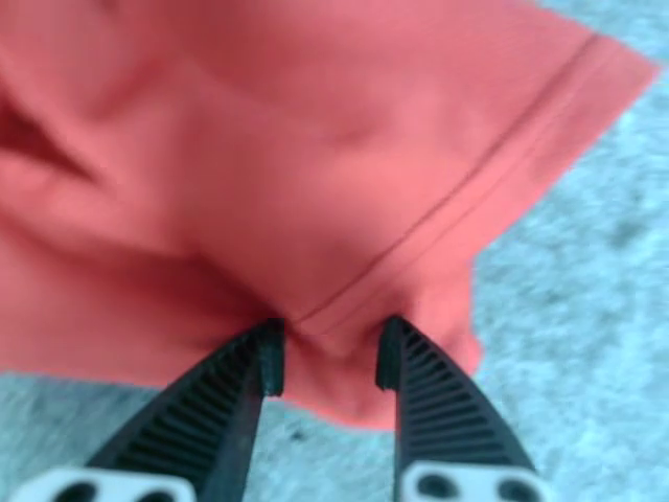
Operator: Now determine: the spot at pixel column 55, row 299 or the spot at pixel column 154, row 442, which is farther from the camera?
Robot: My answer is the spot at pixel column 55, row 299.
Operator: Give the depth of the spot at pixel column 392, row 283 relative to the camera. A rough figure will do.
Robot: Approximately 13 centimeters.
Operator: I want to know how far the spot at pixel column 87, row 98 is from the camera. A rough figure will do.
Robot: Roughly 13 centimeters from the viewpoint.
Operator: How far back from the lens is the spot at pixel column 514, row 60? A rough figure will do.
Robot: Looks like 12 centimeters.
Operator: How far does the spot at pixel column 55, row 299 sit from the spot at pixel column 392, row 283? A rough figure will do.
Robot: Straight line: 10 centimeters.
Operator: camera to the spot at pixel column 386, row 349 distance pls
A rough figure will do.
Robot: Roughly 12 centimeters from the viewpoint.
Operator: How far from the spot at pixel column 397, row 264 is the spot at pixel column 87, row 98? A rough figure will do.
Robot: Somewhere around 10 centimeters.
